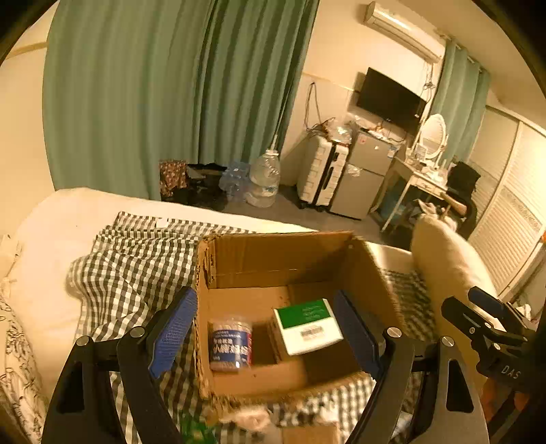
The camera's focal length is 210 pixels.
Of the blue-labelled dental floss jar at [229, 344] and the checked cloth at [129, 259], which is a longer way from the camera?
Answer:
The checked cloth
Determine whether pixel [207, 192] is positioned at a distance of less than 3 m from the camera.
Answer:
Yes
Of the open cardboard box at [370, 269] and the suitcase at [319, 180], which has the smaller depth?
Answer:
The open cardboard box
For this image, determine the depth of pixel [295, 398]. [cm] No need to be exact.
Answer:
~15 cm
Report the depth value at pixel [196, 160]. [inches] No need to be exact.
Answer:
~75 in
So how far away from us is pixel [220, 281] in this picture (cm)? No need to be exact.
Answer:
~34 cm
